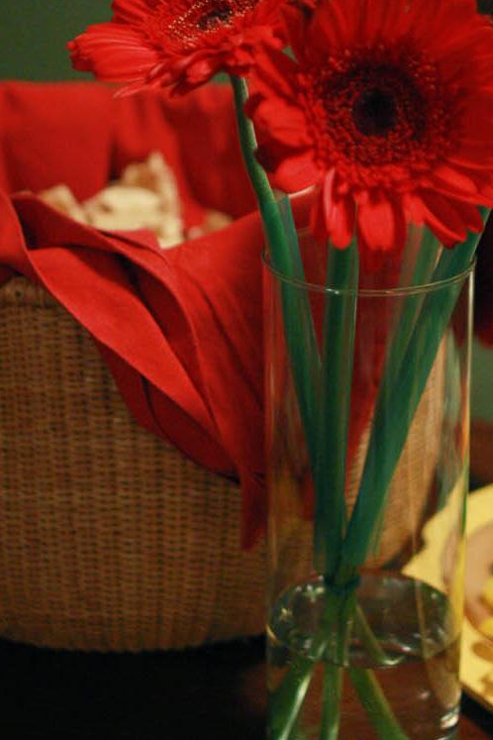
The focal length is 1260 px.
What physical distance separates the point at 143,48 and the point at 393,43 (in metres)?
0.10

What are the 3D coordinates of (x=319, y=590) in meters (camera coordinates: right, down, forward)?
(0.04, 0.11, 0.64)

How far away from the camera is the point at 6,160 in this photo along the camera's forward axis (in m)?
1.02

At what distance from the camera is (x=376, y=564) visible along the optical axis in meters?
0.62

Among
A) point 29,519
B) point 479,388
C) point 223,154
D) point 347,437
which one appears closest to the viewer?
point 347,437

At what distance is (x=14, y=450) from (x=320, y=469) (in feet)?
0.65

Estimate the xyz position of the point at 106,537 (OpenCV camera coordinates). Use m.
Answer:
(-0.08, 0.09, 0.72)

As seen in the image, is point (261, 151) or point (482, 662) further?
point (482, 662)

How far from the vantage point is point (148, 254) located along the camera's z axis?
679 millimetres

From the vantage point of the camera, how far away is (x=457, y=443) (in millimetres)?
627

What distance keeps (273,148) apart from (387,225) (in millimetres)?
51

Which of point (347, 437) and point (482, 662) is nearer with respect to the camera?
point (347, 437)

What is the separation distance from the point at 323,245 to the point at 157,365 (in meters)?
0.12

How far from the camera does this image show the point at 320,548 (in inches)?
24.1

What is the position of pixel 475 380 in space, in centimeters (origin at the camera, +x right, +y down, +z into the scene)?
(30, 1, 166)

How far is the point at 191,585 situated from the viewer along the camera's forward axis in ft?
2.42

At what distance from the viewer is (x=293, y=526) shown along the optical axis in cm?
63

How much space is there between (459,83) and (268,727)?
0.36 metres

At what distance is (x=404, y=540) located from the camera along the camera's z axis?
0.62 m

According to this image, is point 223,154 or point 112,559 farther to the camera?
point 223,154

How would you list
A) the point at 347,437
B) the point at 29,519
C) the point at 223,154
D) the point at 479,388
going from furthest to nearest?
the point at 479,388
the point at 223,154
the point at 29,519
the point at 347,437

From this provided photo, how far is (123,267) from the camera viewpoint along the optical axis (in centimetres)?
69

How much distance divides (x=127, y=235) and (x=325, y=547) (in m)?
0.20
